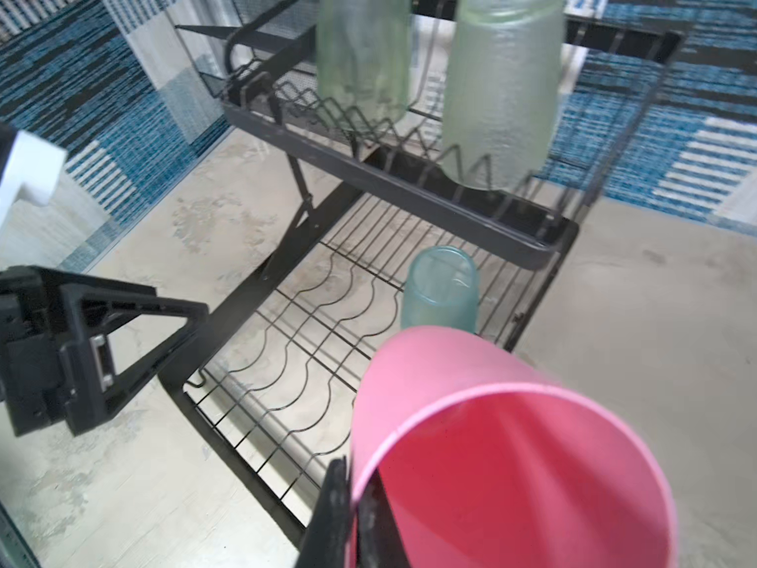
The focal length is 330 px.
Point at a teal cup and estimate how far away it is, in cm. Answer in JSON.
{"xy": [439, 287], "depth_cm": 27.9}
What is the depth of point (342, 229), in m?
0.485
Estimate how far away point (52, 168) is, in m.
0.180
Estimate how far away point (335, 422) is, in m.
0.357
